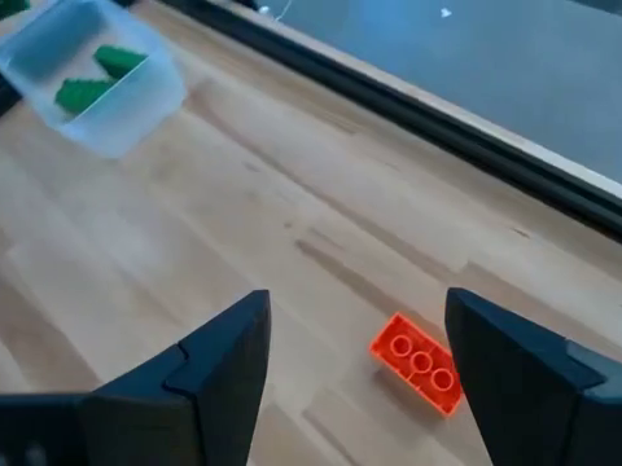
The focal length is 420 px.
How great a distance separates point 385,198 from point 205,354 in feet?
0.955

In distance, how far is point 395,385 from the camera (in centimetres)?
28.6

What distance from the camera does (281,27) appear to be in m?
0.451

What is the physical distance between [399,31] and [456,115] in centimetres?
152.9

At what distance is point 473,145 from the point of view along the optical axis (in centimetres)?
33.5

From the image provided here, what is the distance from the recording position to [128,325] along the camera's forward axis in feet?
1.147

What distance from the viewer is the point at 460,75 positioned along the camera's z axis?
60.01 inches

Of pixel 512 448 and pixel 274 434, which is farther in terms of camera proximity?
pixel 274 434

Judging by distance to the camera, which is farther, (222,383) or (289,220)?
(289,220)

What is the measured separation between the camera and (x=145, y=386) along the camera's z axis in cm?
6.1

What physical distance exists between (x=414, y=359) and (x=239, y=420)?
215 mm

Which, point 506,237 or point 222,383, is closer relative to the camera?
point 222,383

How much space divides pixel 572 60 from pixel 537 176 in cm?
147.4

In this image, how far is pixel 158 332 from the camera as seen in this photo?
341 mm

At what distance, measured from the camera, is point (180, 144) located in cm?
42.2

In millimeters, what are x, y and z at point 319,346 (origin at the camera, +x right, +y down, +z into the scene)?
(6, 83, 309)

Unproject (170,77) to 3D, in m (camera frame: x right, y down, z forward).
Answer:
(-0.137, -0.152, 0.413)
